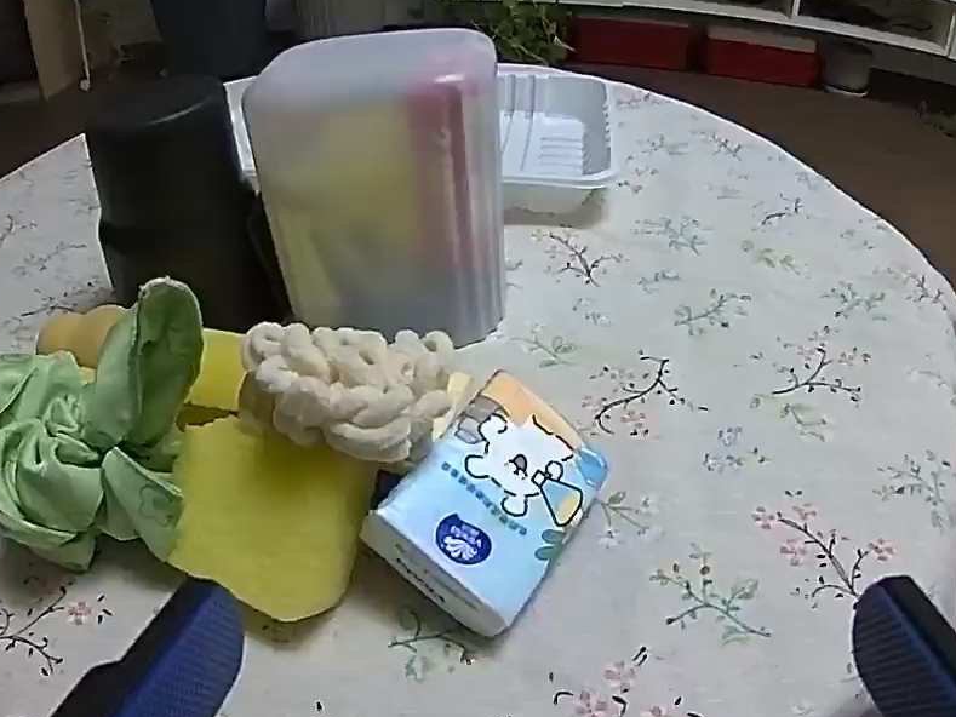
Input: To drag the tissue pack across to the white tray at x=556, y=144, does it go up or down in the image?
Output: up
Input: Is the tissue pack narrow enough to fit between gripper fingers that open to 10 cm? Answer yes or no.
Output: yes
Input: To be at the white tray at x=556, y=144, must the tissue pack go farther from the camera or closer to it?
Output: farther
